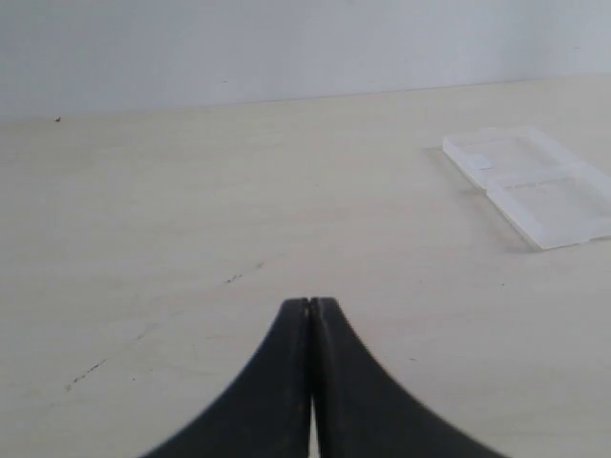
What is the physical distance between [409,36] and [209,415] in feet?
2.125

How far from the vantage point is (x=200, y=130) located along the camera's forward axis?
605mm

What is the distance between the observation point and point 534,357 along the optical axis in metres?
0.309

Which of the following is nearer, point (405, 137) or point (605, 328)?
point (605, 328)

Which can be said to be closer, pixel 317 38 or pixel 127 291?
pixel 127 291

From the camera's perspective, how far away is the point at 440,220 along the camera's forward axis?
0.429 metres

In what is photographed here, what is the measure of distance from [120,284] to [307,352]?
32.4 centimetres

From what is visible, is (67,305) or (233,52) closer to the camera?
(67,305)

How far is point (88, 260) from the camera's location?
40.5 cm

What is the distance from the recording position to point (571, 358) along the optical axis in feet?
1.008

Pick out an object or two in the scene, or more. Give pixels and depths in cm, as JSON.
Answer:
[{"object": "case", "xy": [535, 182], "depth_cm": 47.2}]

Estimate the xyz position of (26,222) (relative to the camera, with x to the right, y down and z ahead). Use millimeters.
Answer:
(-264, 14, 452)

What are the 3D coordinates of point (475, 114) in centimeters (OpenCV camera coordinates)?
(22.2, -12.0, 61.0)

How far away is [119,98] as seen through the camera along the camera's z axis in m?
0.641

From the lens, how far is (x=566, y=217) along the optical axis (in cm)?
42.6

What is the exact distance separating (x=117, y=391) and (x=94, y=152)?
0.346 meters

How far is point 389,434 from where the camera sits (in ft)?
0.206

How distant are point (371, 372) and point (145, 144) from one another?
547 millimetres
